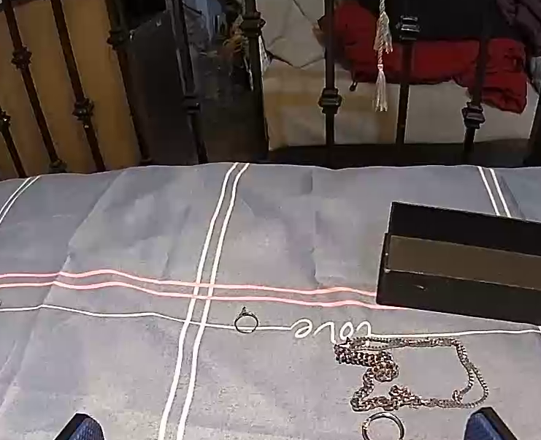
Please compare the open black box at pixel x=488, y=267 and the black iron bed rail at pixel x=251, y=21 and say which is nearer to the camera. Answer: The open black box sits closer.
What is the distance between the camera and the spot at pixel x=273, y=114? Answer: Its depth is about 116.5 cm.
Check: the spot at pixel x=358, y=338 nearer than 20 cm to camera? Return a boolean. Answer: false
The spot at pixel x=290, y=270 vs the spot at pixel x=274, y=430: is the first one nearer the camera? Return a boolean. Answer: false
